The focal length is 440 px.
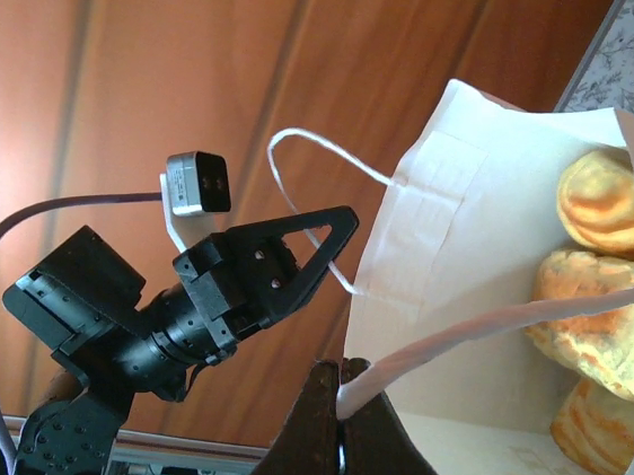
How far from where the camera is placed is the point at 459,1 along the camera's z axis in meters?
0.515

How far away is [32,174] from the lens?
529 millimetres

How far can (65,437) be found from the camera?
30.1 cm

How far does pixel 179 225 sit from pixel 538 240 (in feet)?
0.785

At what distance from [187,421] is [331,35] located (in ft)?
2.108

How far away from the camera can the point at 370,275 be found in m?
0.277

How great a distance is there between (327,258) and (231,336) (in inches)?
2.93

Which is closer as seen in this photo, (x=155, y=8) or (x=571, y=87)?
(x=155, y=8)

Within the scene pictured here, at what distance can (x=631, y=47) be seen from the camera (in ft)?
1.475

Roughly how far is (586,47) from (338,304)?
1.613 feet

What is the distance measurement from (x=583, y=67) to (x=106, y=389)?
603 millimetres

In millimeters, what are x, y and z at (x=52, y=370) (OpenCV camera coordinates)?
(-397, 200, 667)

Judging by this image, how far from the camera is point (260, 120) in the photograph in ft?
1.772

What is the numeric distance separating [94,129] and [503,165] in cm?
45.9

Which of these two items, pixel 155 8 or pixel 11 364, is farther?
pixel 11 364

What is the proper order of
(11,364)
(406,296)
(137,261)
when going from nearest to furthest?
(406,296)
(137,261)
(11,364)

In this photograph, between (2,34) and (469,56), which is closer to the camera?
(2,34)

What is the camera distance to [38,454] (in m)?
0.302

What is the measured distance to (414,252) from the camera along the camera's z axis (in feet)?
0.909

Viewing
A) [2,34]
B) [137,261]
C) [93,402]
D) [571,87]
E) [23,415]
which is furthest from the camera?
[23,415]

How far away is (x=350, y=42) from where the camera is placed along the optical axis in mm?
517

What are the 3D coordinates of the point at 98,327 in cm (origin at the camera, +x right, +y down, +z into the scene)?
(-14.5, 6.0, 29.6)

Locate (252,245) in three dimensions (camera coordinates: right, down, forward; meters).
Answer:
(-0.041, 0.005, 0.281)
